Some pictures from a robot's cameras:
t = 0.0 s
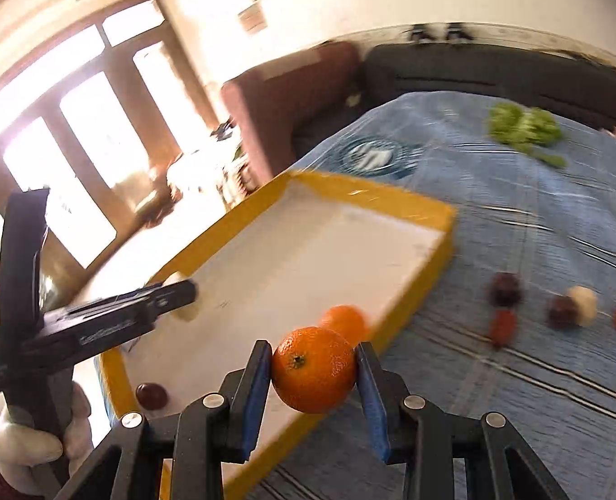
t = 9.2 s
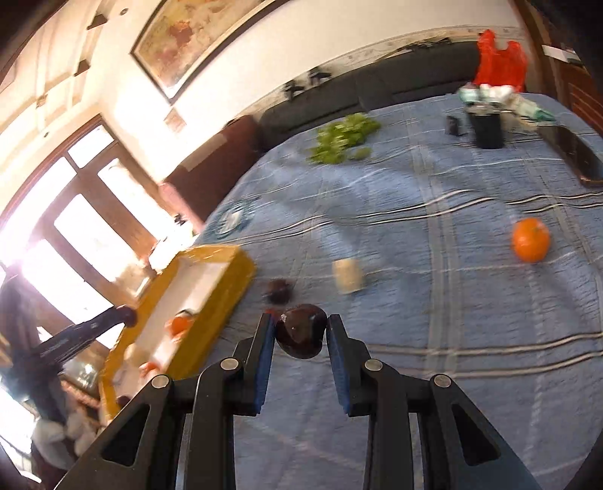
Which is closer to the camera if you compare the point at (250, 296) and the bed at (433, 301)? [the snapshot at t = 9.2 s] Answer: The point at (250, 296) and the bed at (433, 301) differ in depth, and the closer of them is the bed at (433, 301).
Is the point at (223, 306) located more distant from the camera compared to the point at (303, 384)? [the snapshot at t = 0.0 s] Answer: yes
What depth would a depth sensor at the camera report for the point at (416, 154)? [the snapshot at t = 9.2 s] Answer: The point at (416, 154) appears at a camera distance of 0.272 m.
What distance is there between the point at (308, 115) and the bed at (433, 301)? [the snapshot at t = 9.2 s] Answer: The real-world distance between the point at (308, 115) and the bed at (433, 301) is approximately 1.484 m.
